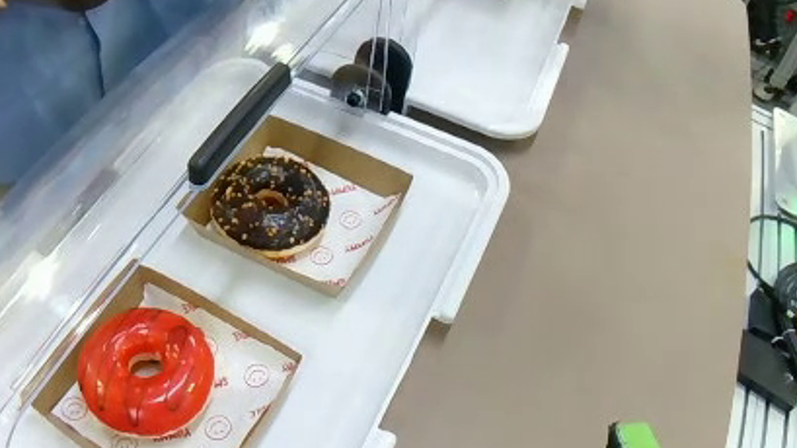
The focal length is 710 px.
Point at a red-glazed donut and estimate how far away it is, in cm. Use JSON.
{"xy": [149, 406], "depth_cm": 42.4}
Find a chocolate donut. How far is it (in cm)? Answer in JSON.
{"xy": [269, 201], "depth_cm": 54.3}
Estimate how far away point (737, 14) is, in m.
0.886
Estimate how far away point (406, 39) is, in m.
0.708
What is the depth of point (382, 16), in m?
0.553
